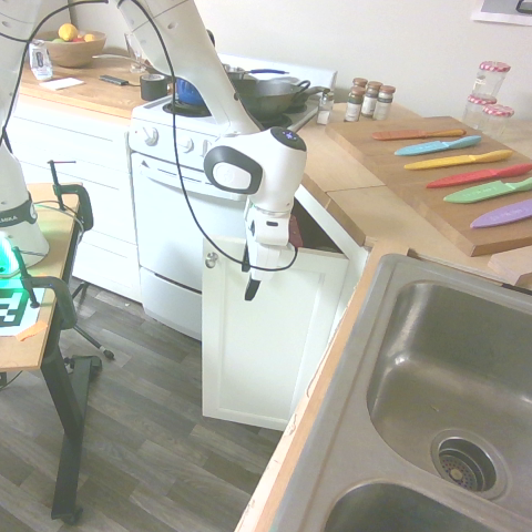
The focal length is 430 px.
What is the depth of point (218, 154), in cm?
74.4
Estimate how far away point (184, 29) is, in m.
0.645
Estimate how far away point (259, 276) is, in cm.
81.3
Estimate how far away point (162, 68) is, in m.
0.691
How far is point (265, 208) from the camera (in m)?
0.792
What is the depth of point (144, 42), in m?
0.659
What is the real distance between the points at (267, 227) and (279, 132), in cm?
16.5
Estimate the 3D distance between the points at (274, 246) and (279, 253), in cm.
1.6
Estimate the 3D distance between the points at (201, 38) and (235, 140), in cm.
16.6
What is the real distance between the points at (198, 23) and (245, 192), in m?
0.272
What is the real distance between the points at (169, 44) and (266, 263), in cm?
39.2
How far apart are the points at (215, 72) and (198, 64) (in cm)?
6.4
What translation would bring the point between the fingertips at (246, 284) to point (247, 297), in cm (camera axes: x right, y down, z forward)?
0.0, 2.6, -4.0
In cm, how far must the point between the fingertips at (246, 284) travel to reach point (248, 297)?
4.8
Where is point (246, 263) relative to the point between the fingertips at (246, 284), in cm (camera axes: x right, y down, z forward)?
0.1, -4.7, 1.4
